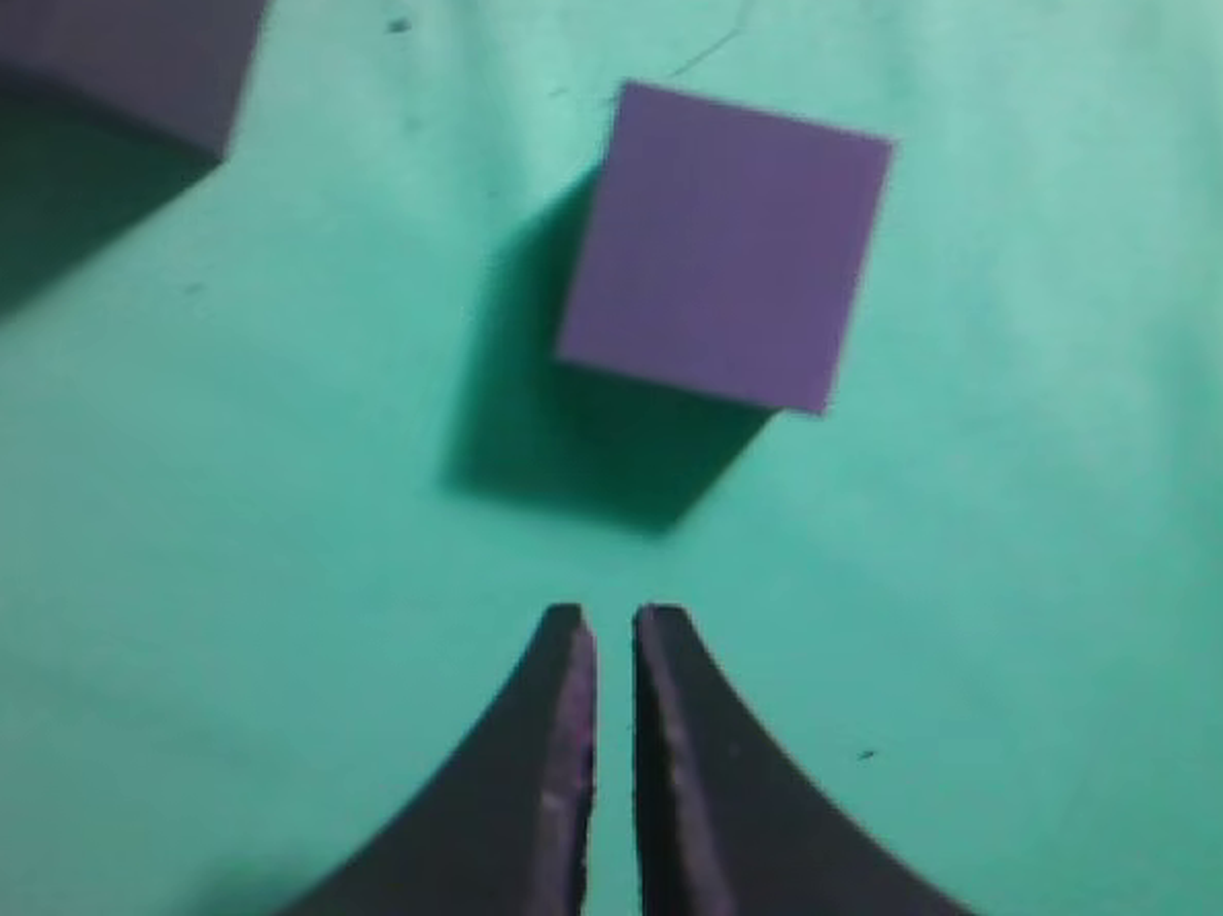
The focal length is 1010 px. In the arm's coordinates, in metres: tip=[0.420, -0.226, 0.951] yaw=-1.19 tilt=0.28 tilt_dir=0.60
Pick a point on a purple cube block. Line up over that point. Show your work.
Purple cube block: pixel (727, 245)
Spot straight below the gripper: (626, 411)
Gap right in the picture ~ 0.020 m
Gap up in the picture ~ 0.040 m
Picture right, in the arm's axes = (cos(yaw), sin(yaw)) = (cos(-1.19), sin(-1.19)) = (0.372, -0.928)
Picture up, in the arm's axes = (-sin(yaw), cos(yaw)) = (0.928, 0.372)
Move = gap right * picture right + gap up * picture up = 0.020 * (0.372, -0.928) + 0.040 * (0.928, 0.372) = (0.045, -0.004) m
New position = tip + move = (0.420, -0.226) + (0.045, -0.004) = (0.465, -0.230) m
Distance to move = sqrt(0.045**2 + (-0.004)**2) = 0.045 m
Lined up before the move (within 0.02 m)? 0.045 >= 0.02, so no
